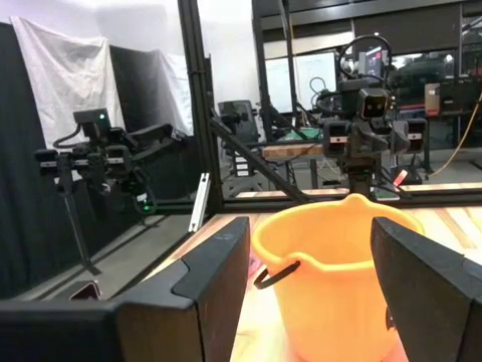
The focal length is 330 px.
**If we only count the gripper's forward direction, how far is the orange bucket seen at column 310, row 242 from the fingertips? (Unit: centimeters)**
25.1 cm

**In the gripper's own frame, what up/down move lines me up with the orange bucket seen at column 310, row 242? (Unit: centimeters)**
15.5 cm down

